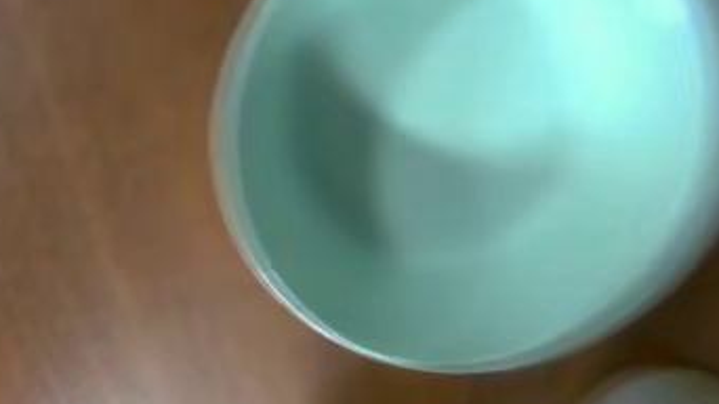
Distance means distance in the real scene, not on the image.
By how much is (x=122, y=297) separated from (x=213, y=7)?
4.01 inches

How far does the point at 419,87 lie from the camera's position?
217 mm

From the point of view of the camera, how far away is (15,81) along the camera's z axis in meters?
0.206

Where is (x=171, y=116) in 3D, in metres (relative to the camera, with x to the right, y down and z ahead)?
(-0.060, -0.027, 0.213)

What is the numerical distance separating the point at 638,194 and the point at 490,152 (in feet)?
0.144

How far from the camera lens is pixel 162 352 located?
235 millimetres

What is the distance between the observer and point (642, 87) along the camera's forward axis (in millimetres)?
212

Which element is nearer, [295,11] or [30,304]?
[295,11]

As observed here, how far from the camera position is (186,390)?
24.0cm

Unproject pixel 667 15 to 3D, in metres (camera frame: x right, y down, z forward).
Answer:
(0.083, -0.051, 0.202)

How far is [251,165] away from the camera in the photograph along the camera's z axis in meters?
0.204

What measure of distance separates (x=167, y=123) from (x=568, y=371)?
0.534ft

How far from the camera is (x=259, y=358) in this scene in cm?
23.8

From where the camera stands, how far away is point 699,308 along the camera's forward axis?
0.245 metres

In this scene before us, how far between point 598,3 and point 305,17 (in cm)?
8.4

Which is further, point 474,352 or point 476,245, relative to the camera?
point 476,245

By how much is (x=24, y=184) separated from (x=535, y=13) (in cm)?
16.9

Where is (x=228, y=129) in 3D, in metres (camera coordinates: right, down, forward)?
(-0.040, -0.021, 0.202)

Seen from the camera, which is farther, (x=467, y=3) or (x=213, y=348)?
(x=213, y=348)

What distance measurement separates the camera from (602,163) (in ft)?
0.732

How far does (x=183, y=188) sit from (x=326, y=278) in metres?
0.056
